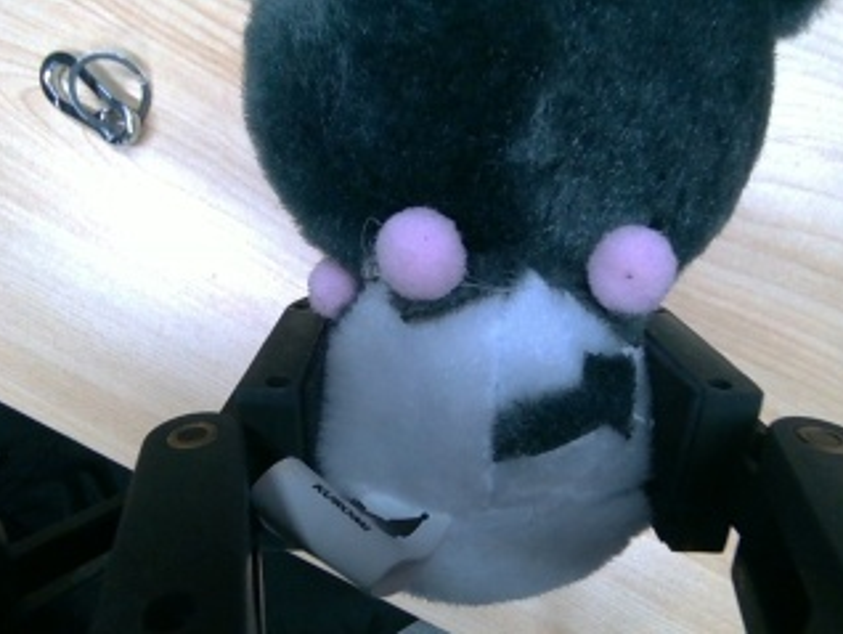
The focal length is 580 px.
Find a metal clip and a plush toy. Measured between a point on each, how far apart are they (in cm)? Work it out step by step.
Metal clip: at (117, 118), depth: about 24.5 cm
Plush toy: at (507, 141), depth: about 6.4 cm
Offset across the image: about 15.4 cm
Depth offset = 24.5 - 6.4 = 18.1 cm
Distance = sqrt(offset across the image^2 + depth offset^2) = sqrt(15.4^2 + 18.1^2) = 23.8 cm
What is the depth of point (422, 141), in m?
0.066
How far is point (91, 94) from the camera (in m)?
0.246
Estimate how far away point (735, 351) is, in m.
0.247
